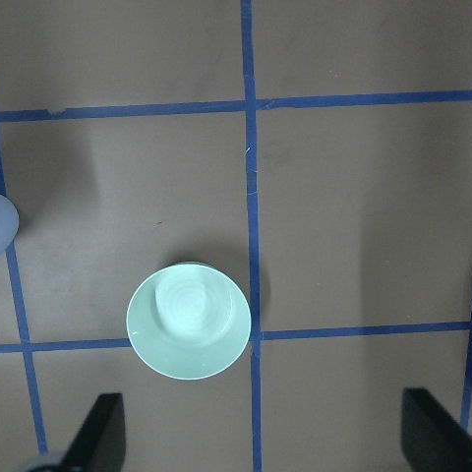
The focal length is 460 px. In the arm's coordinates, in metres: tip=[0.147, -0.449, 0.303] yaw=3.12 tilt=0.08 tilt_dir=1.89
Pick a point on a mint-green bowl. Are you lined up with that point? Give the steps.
Mint-green bowl: pixel (188, 319)
Spot straight below the gripper: (232, 240)
Gap right in the picture ≈ -0.047 m
Gap up in the picture ≈ -0.082 m
Picture right, in the arm's axes = (cos(yaw), sin(yaw)) = (cos(3.12), sin(3.12)) = (-1.000, 0.022)
Picture up, in the arm's axes = (-sin(yaw), cos(yaw)) = (-0.022, -1.000)
Move = gap right · picture right + gap up · picture up = -0.047 · (-1.000, 0.022) + (-0.082) · (-0.022, -1.000) = (0.049, 0.081) m
Goal = tip + move = (0.147, -0.449) + (0.049, 0.081) = (0.196, -0.368) m
Distance to move = √(0.049² + 0.081²) = 0.095 m
Lined up (within 0.02 m)? 0.095 ≥ 0.02, so no
